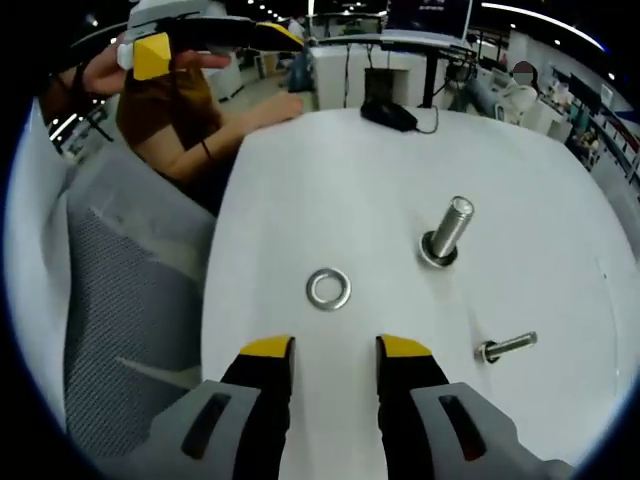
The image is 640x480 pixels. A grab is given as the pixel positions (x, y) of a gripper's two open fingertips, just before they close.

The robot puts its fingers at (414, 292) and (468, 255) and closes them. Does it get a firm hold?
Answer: No

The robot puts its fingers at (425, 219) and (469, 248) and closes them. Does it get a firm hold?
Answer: Yes

